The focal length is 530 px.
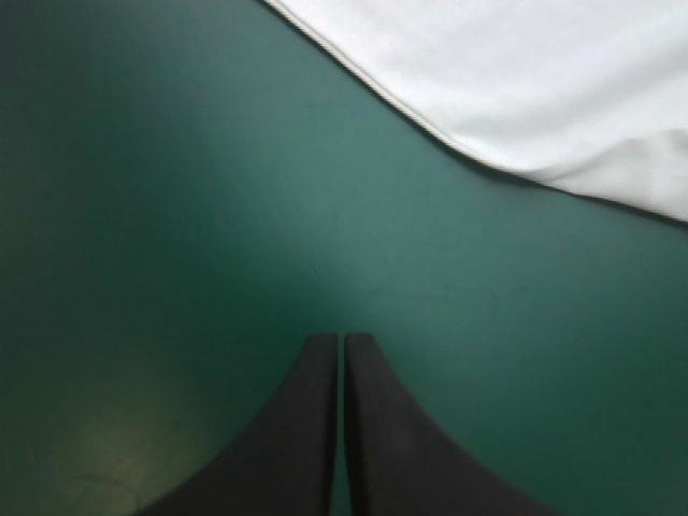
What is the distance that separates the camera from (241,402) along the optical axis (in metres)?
0.22

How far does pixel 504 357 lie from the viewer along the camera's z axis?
230 mm

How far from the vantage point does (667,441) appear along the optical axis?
0.23 m

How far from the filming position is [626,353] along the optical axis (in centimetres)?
23.3

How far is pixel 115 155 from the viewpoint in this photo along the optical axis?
235 millimetres

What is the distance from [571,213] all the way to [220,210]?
15.6 cm

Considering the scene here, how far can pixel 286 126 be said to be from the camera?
0.789 ft

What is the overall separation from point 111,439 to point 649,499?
0.739 ft

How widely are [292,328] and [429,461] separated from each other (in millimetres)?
162

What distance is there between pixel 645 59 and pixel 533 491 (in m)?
0.20

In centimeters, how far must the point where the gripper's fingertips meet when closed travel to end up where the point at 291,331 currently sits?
11.1

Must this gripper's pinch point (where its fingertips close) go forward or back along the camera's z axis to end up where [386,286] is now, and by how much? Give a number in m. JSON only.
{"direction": "forward", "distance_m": 0.112}

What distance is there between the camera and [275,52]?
0.24 metres

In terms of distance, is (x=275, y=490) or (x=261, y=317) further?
(x=261, y=317)

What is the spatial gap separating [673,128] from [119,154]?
0.25 meters

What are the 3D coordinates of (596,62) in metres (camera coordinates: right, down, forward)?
(0.120, -0.079, 0.250)

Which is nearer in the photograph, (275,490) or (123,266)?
(275,490)

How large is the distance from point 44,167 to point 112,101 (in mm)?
41

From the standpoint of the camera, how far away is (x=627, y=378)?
0.760ft

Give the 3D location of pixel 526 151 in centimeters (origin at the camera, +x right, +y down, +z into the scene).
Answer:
(8.4, -3.7, 24.2)

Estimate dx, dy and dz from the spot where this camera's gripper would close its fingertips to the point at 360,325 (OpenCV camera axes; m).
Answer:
(0.008, 0.009, 0.110)

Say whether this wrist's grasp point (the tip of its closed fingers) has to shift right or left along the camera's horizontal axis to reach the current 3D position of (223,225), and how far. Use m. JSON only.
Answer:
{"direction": "left", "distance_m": 0.053}

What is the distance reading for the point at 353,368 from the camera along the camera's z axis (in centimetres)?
9.8

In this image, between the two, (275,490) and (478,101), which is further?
(478,101)

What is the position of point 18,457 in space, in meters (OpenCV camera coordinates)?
(-0.130, 0.091, 0.217)
